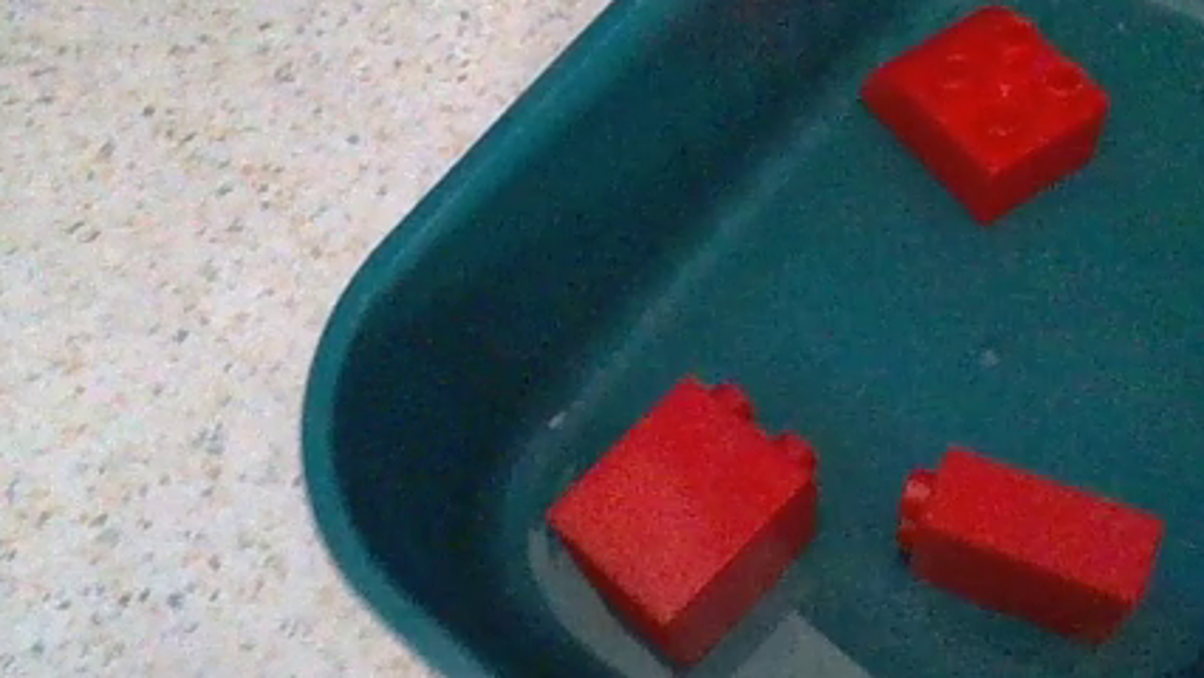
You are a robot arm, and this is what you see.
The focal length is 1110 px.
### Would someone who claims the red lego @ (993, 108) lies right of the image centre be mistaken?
no

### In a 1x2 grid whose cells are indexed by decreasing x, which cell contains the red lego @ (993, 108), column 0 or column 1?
column 0

